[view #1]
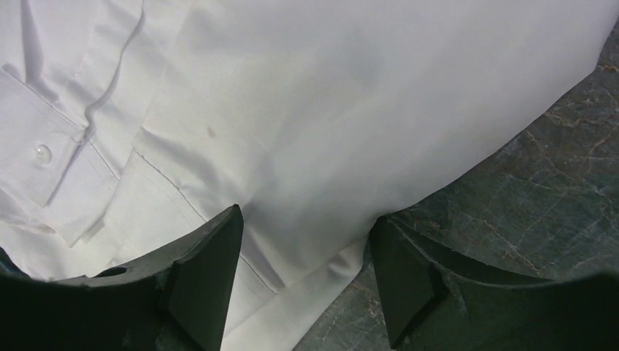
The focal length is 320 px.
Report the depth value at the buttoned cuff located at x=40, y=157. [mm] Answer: roughly 181 millimetres
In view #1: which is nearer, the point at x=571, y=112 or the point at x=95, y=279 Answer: the point at x=95, y=279
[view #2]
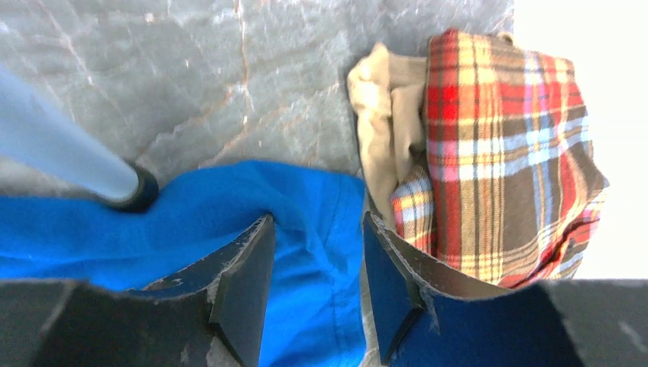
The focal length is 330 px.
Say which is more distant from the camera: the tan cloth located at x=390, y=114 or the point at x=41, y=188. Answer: the tan cloth located at x=390, y=114
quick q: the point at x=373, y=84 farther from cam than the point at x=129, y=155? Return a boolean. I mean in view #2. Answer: true
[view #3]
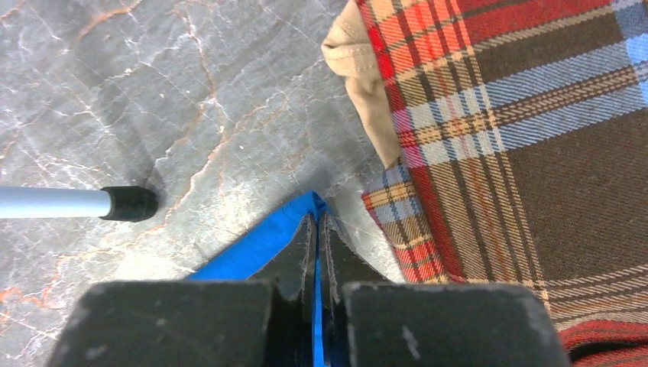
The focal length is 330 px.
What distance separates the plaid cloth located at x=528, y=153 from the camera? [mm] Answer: roughly 96 millimetres
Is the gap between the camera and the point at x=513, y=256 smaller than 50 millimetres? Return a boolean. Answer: false
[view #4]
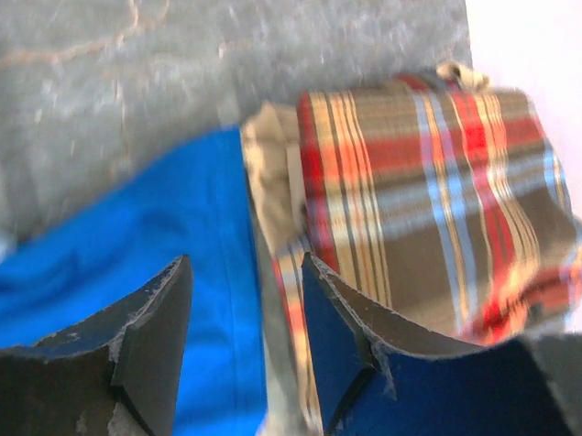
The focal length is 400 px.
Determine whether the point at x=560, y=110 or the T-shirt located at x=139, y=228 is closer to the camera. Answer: the T-shirt located at x=139, y=228
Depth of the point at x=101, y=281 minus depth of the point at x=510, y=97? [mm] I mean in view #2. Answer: roughly -47 millimetres
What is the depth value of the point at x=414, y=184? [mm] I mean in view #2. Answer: roughly 187 millimetres
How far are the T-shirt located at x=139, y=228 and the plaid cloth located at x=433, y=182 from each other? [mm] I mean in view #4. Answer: roughly 166 millimetres
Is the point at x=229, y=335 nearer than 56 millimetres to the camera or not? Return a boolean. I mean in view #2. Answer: false
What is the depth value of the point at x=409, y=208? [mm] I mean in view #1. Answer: roughly 149 millimetres
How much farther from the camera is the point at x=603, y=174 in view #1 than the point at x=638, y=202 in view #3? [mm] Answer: 31 millimetres
